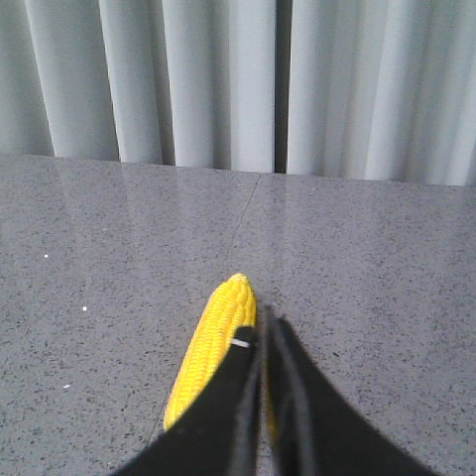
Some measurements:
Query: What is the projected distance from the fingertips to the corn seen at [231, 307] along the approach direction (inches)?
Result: 9.5 in.
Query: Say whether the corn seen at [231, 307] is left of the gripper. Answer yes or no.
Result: Yes.
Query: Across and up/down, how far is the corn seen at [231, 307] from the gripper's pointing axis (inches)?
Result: Left by 0.9 in, down by 5.0 in.
